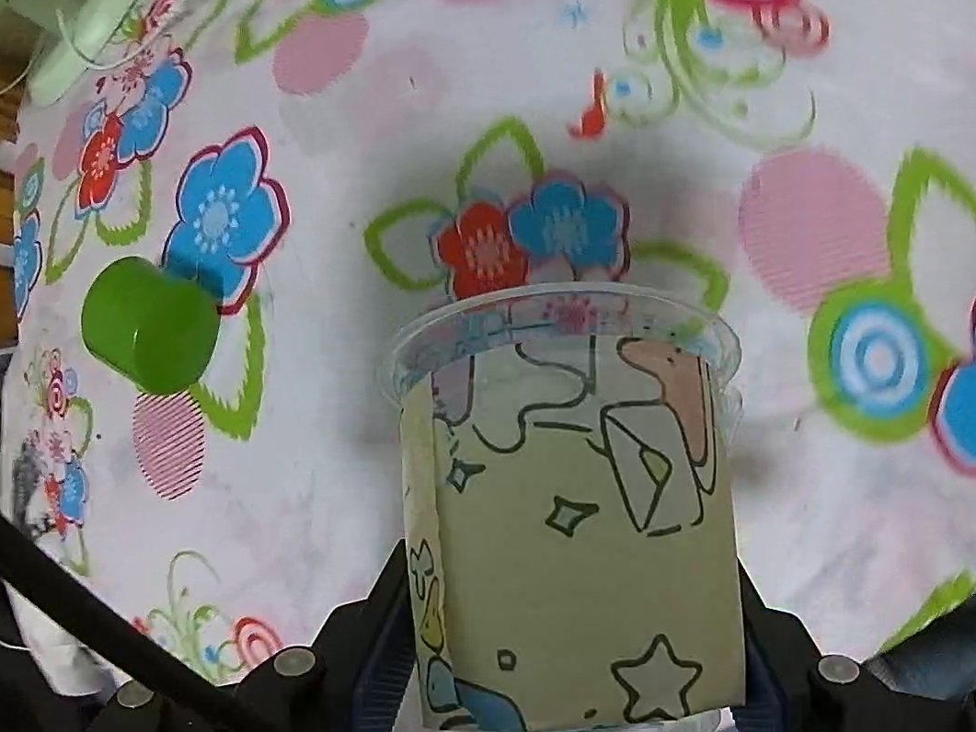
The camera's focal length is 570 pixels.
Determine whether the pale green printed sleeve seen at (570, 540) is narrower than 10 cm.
Yes.
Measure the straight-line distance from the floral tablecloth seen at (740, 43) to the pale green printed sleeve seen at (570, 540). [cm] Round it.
Around 20 cm.
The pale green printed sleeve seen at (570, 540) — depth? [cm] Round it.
Around 8 cm.
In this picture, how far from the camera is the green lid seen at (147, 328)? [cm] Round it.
Around 18 cm.
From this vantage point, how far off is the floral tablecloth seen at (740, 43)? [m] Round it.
Around 0.18 m.
